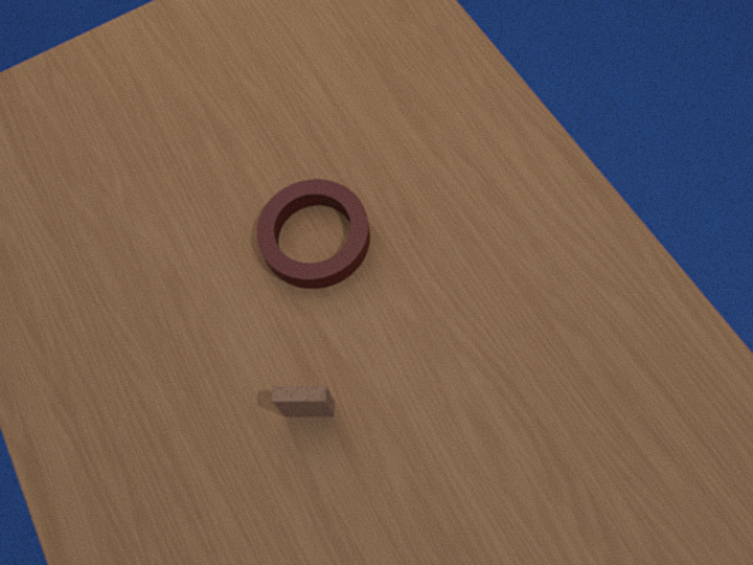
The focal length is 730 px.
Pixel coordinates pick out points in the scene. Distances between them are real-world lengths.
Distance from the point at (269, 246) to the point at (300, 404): 0.169 m
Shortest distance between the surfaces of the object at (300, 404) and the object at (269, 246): 0.113 m
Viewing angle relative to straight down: 24 deg
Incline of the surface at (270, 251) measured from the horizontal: 1 deg
